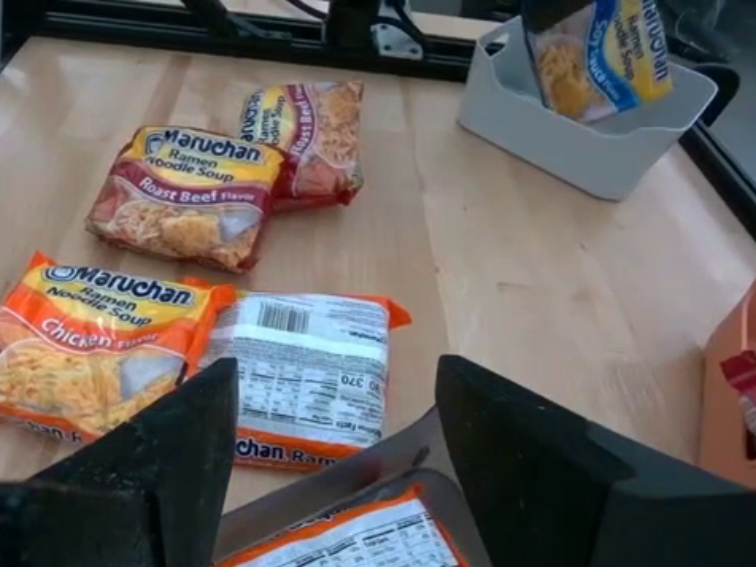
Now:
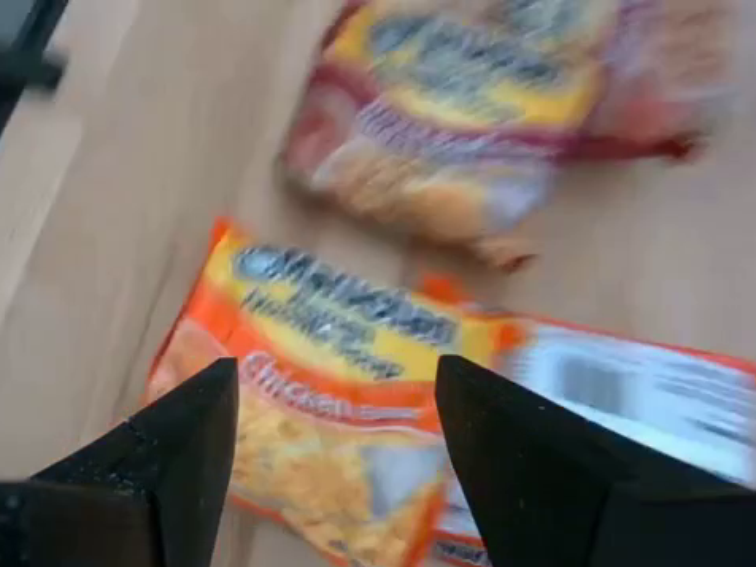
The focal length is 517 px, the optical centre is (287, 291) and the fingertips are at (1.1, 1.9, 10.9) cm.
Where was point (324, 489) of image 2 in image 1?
[91, 391]
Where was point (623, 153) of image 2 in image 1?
[314, 203]
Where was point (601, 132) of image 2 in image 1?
[295, 191]
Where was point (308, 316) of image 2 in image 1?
[91, 298]
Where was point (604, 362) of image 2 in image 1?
[288, 305]
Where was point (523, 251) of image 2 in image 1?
[247, 254]
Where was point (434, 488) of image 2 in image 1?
[169, 380]
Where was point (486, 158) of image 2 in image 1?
[216, 202]
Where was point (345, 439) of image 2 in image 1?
[107, 358]
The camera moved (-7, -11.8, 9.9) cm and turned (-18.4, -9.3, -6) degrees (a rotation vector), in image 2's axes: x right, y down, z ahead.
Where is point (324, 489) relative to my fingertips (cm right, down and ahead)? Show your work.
In image 1: (91, 391)
Lens distortion: small
Corrected for the turn = (91, 391) rotated by (18.4, 9.3, 6) degrees = (183, 207)
Shift in y = 207 - 489 = -282 px
Pixels from centre = 207 - 291 = -84 px
Depth = (focal length * move down - pixels from centre * move ahead) / shift = (517 * (-11.8) - (-84) * 9.9) / (-282) = (-6100.6 - (-831.6)) / (-282) = -5269 / (-282) = 18.7 cm
Right of the camera = (x - centre x) * depth / focal length = (324 - 287) * 18.7 / 517 = 1.3 cm
Down from the camera = (y - centre y) * depth / focal length = (489 - 291) * 18.7 / 517 = 7.2 cm
From the fingertips = (right, down, depth) - fingertips = (1.3, 7.2, 18.7) - (1.1, 1.9, 10.9) = (0.2, 5.3, 7.8) cm
Would closing now pinch that exact spot? no
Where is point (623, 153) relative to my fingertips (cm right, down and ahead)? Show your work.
In image 1: (314, 203)
Lens distortion: small
Corrected for the turn = (314, 203) rotated by (18.4, 9.3, 6) degrees = (429, 19)
Shift in x = 429 - 623 = -194 px
Pixels from centre = 429 - 287 = 142 px
Depth = (focal length * move right - pixels from centre * move ahead) / shift = (517 * (-7) - 142 * 9.9) / (-194) = (-3619 - 1405.8) / (-194) = -5024.8 / (-194) = 25.9 cm
Right of the camera ≈ 17.0 cm
Down from the camera ≈ -7.0 cm
From the fingertips = (right, down, depth) - fingertips = (17.0, -7.0, 25.9) - (1.1, 1.9, 10.9) = (15.9, -8.9, 15.0) cm
Would closing now pinch that exact spot? no
